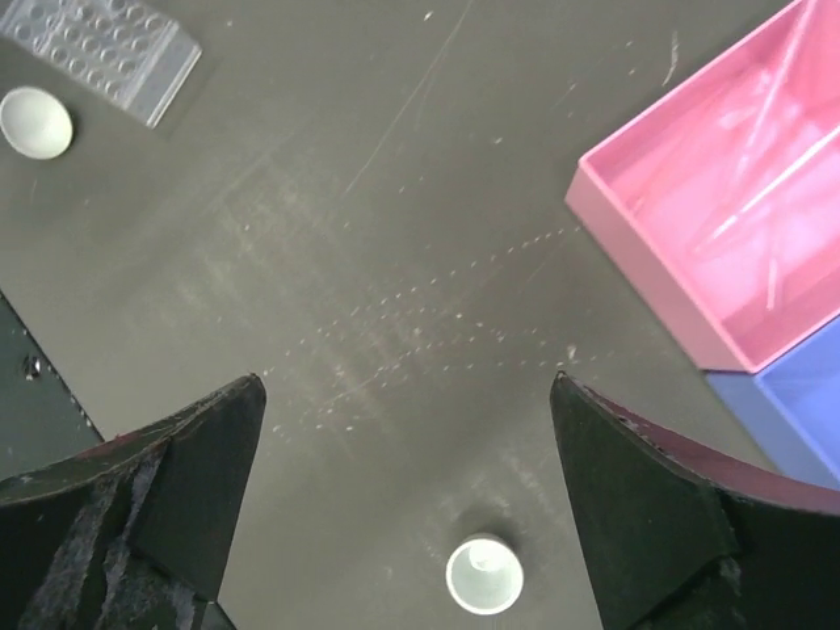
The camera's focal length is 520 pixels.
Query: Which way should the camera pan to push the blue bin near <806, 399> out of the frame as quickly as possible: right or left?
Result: left
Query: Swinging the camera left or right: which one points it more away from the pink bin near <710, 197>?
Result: left
